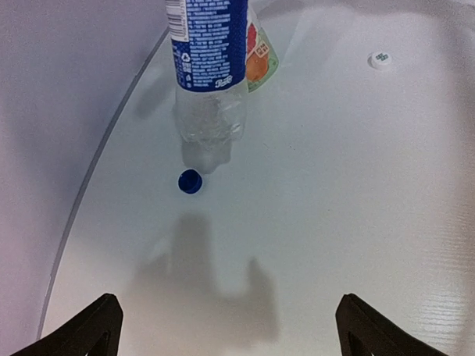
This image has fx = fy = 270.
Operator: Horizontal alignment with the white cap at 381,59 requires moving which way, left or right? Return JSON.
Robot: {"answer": "right"}
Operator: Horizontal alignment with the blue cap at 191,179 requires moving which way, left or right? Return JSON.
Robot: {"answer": "left"}
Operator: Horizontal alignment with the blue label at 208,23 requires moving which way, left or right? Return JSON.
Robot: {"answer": "left"}
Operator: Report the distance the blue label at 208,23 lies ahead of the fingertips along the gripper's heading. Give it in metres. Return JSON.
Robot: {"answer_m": 0.117}
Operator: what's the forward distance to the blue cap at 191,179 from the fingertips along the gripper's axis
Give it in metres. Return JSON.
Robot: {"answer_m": 0.247}
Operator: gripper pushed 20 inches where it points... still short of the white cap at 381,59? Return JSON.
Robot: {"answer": false}
